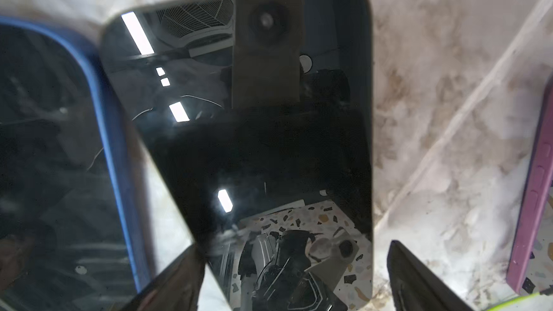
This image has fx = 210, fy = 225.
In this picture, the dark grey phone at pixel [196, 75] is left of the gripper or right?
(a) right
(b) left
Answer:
b
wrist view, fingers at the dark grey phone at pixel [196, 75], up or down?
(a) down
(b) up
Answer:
b
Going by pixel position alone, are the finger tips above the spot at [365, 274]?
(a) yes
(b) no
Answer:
a
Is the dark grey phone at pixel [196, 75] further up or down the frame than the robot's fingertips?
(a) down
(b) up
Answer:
b
